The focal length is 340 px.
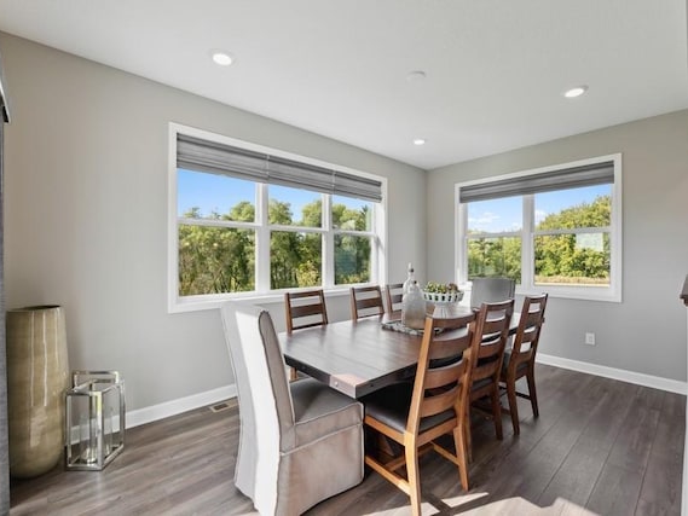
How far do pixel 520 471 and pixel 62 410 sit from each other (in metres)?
2.68

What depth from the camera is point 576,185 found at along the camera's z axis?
3738mm

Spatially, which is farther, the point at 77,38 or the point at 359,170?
the point at 359,170

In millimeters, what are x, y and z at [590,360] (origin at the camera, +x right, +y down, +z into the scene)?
(2626, 1096, 3667)

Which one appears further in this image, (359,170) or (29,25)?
(359,170)

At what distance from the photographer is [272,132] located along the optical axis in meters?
3.31

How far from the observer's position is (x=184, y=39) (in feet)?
6.87

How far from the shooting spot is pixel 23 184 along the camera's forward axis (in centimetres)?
205

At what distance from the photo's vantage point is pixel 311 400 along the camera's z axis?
1771mm

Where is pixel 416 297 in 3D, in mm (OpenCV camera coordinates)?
(507, 280, 2388)

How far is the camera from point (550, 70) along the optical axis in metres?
2.46

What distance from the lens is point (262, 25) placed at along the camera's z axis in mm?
1981

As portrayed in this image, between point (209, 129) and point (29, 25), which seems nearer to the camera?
point (29, 25)

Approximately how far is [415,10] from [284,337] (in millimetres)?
2062

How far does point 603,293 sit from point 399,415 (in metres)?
3.15

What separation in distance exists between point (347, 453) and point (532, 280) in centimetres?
340

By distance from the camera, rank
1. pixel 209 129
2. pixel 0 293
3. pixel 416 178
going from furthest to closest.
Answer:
1. pixel 416 178
2. pixel 209 129
3. pixel 0 293

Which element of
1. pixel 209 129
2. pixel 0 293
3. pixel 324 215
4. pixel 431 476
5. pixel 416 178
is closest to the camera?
pixel 0 293

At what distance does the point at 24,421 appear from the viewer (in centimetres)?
181

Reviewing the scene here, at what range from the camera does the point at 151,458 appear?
6.76 ft

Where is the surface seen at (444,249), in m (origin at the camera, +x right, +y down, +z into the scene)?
(1.46, -0.12, 4.96)

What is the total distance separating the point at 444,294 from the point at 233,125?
231 cm

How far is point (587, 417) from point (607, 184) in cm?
239
